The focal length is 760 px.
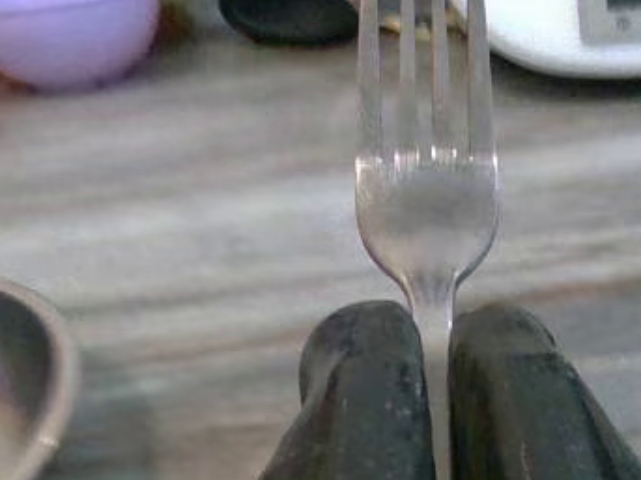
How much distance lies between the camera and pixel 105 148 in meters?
0.426

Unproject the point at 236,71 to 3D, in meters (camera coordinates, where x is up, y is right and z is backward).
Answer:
(0.116, -0.057, -0.544)

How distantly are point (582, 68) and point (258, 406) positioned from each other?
0.277 m

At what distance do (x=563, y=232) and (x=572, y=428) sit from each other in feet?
0.710

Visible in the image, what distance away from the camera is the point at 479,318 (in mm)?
95

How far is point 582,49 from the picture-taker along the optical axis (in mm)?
389

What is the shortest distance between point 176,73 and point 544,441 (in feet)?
1.729

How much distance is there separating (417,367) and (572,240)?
200 millimetres

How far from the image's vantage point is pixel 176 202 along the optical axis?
0.343 m

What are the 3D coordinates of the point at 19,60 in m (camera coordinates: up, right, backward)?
(0.116, -0.195, -0.525)

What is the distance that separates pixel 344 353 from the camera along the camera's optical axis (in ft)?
0.271

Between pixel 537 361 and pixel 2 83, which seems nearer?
pixel 537 361

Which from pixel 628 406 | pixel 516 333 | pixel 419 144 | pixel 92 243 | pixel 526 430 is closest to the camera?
pixel 526 430

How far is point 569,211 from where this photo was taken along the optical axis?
0.285 meters

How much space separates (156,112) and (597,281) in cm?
32.0

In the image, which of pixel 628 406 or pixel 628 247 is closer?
pixel 628 406

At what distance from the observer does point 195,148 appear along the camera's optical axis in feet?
1.340

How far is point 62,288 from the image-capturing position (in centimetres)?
27.8

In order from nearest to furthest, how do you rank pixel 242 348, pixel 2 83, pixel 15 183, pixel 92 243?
1. pixel 242 348
2. pixel 92 243
3. pixel 15 183
4. pixel 2 83

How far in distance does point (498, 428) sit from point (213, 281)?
0.208m

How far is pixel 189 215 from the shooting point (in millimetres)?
327

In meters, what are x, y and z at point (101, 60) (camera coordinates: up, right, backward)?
(0.120, -0.146, -0.536)

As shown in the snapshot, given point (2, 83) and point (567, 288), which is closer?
point (567, 288)
